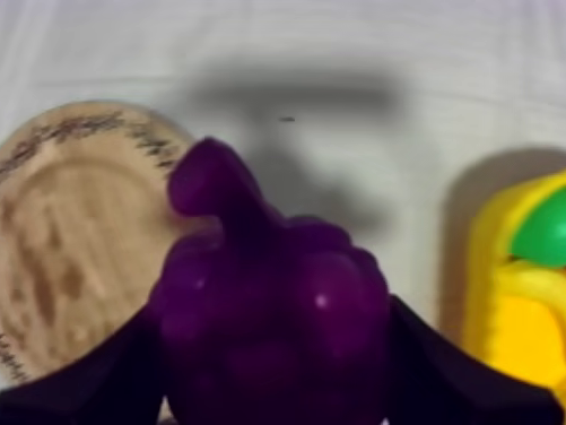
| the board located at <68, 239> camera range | 356 mm |
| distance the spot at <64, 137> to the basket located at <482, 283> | 344 mm |
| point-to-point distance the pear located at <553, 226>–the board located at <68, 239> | 391 mm |
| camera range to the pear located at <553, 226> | 271 mm |
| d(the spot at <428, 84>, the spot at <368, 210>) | 113 mm |
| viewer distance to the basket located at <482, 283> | 245 mm |
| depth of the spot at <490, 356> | 225 mm |
